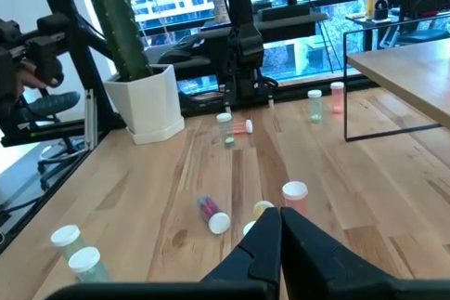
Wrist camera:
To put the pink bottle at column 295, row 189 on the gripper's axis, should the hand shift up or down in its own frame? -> down
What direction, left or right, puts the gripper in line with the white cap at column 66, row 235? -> left
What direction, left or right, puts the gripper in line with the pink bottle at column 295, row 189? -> right
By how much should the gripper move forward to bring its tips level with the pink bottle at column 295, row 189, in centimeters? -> 20.3
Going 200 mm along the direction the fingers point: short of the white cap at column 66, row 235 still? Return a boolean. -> False
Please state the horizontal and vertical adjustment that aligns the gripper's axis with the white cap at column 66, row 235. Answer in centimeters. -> left 20.8; down 12.0
